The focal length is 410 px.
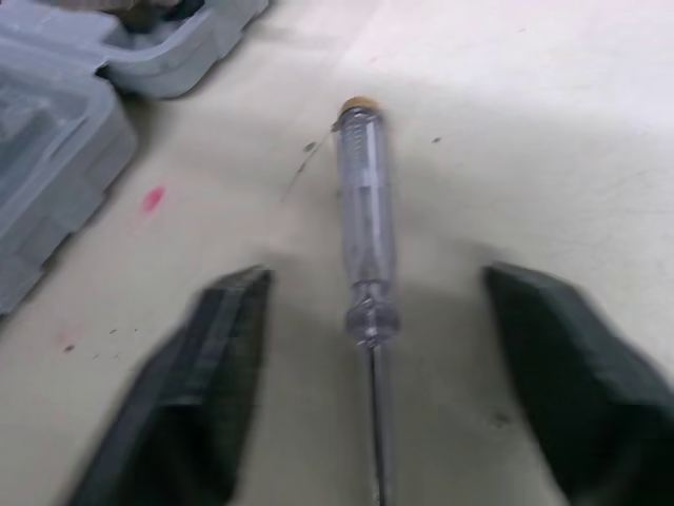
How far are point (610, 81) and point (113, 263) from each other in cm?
16.3

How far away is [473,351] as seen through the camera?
94 mm

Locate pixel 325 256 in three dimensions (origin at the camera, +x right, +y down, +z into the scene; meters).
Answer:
(-0.003, 0.001, 0.111)

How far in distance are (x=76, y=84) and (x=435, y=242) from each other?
11.7 centimetres

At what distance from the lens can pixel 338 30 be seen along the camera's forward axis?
15.5cm

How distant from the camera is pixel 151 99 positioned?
0.486 feet

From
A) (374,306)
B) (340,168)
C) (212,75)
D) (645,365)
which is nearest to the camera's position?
(645,365)

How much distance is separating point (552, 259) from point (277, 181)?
0.079 meters

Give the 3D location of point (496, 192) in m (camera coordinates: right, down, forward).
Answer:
(0.044, -0.017, 0.115)

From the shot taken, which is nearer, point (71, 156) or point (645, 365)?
point (645, 365)

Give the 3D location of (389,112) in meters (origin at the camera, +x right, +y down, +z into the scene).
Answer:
(0.016, -0.045, 0.133)

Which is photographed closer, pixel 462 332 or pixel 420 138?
pixel 462 332

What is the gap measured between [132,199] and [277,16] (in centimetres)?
9.3

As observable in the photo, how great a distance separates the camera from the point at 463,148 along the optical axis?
0.405 feet

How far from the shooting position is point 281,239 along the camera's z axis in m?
0.116

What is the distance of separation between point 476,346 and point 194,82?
12.0 cm

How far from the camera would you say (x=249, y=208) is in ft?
0.401

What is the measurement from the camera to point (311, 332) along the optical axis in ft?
0.329

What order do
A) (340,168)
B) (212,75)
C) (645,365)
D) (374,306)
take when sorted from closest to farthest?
(645,365) < (374,306) < (340,168) < (212,75)

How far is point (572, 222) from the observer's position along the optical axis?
10.9 centimetres

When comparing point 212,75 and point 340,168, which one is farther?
point 212,75

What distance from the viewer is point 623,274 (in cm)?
10.1
